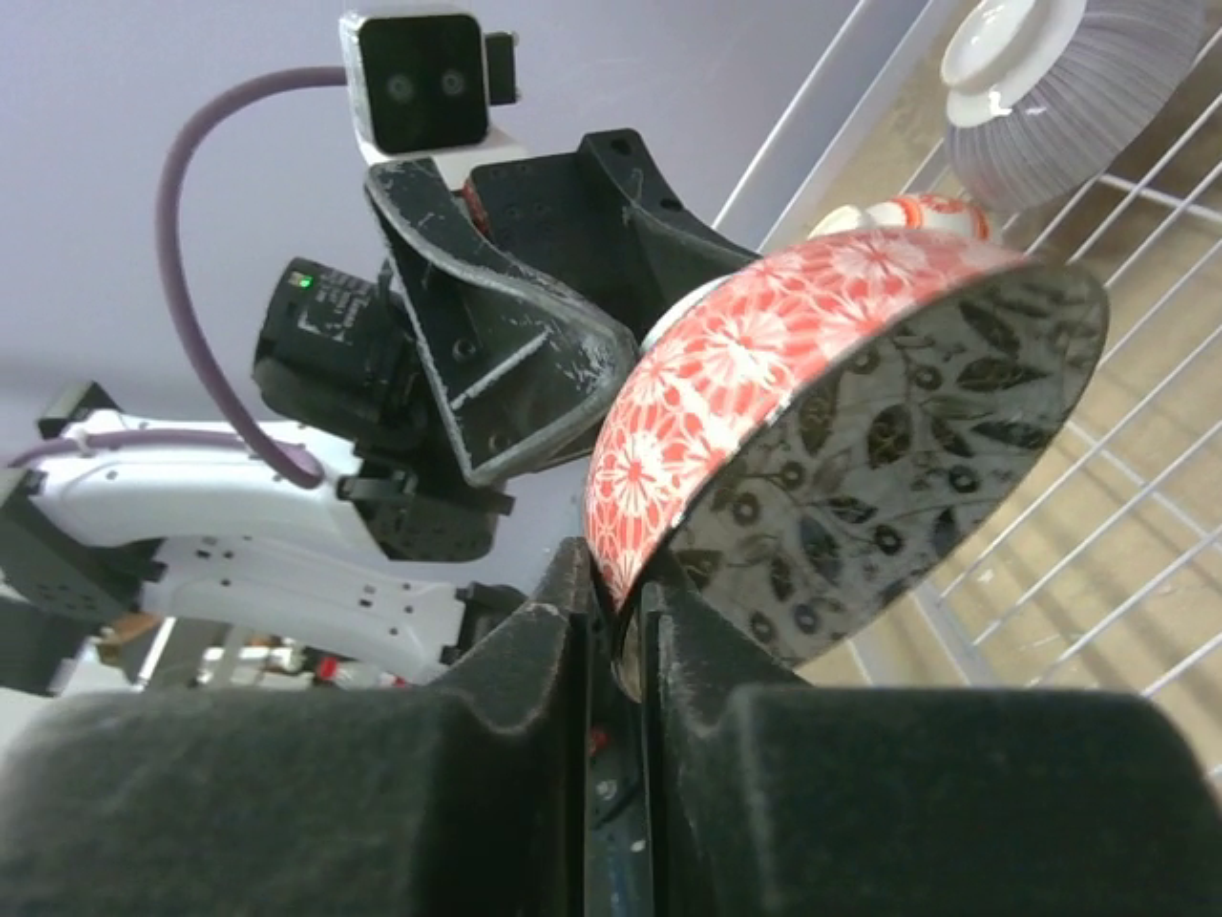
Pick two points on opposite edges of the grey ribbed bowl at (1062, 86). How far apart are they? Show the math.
Physical size ~ 8.8 cm
Opposite edges: (946, 106), (1161, 106)
Size in the image = 1161 - 946 = 215 px
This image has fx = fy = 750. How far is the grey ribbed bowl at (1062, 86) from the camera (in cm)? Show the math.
Depth = focal length * physical size / size in the image = 750 * 8.8 / 215 = 30.7 cm
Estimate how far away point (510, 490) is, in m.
0.843
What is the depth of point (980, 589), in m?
0.344
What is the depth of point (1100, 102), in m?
0.300
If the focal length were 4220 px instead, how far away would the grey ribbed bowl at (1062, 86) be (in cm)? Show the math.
Depth = focal length * physical size / size in the image = 4220 * 8.8 / 215 = 172.7 cm
